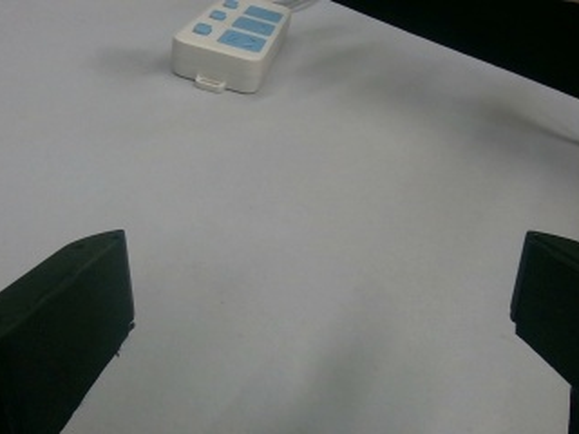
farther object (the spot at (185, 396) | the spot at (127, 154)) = The spot at (127, 154)
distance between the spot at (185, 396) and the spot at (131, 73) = 9.7 inches
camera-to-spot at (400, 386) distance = 6.3 inches
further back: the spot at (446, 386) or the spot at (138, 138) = The spot at (138, 138)
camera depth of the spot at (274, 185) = 9.2 inches
